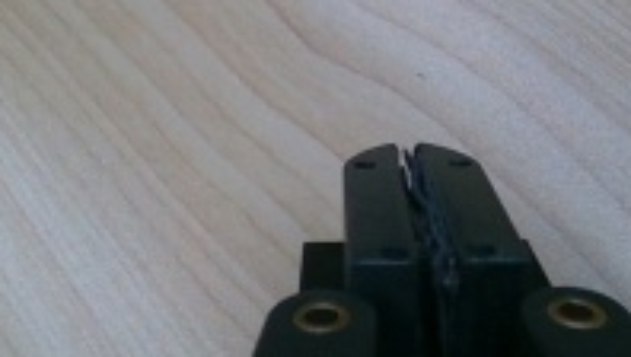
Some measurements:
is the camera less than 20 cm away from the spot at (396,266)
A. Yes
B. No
A.
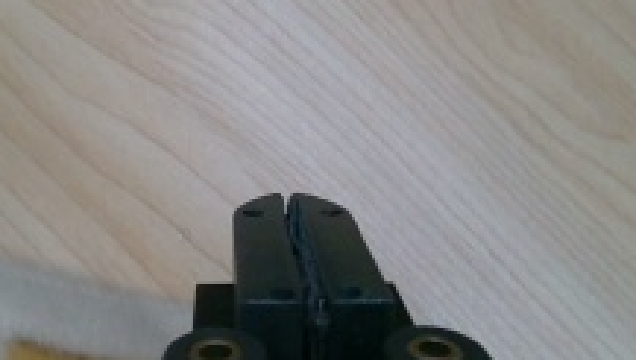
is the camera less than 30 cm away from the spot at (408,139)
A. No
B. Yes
B.
